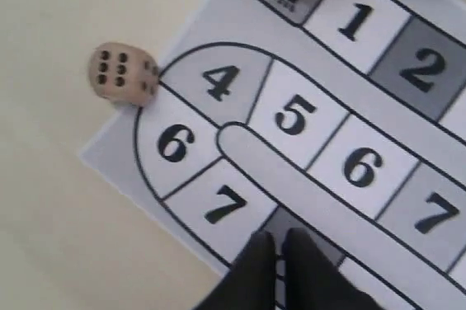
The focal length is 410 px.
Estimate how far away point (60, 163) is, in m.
0.24
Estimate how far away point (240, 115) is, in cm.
23.9
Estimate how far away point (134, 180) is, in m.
0.24
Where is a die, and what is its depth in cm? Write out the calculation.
Position in the image: (124, 72)
Endpoints: (118, 100), (128, 45)
Span in the image = sqrt((128 - 118)**2 + (100 - 45)**2) = 56 px
Real span ~ 2.9 cm
Distance = focal length * real span / span in the image = 410 * 2.9 / 56 = 21.2 cm
